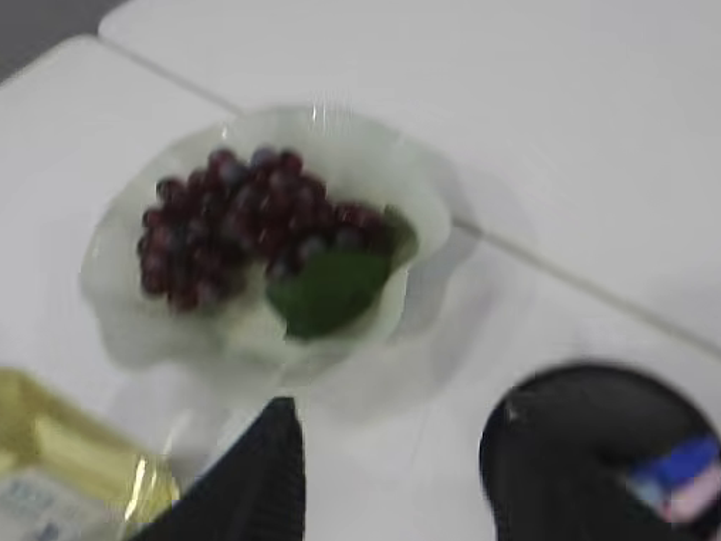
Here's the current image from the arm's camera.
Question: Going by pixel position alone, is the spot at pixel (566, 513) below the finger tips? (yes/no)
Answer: Yes.

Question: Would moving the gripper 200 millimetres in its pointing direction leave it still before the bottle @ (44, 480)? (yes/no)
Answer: No.

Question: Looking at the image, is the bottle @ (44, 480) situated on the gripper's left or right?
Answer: Left.

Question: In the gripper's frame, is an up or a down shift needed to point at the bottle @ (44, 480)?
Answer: Down.

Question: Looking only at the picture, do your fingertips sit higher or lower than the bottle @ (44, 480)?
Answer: Higher.

